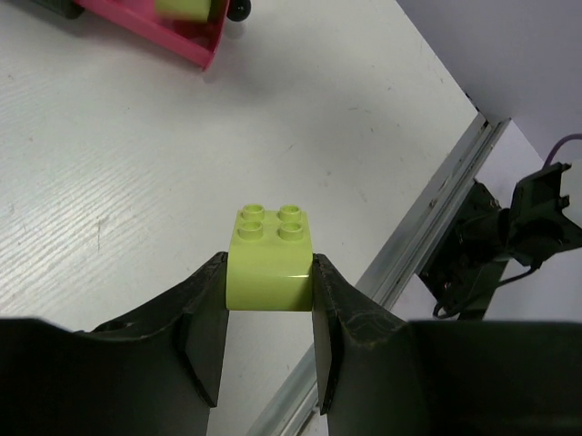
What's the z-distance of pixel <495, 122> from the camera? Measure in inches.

25 inches.

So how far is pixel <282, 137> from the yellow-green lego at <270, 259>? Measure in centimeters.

28 centimeters.

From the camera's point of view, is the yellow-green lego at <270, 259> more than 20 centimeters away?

No.

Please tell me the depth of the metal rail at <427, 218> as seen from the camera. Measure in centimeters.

48 centimeters.

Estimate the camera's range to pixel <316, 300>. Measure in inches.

5 inches.

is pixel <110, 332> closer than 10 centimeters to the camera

Yes.

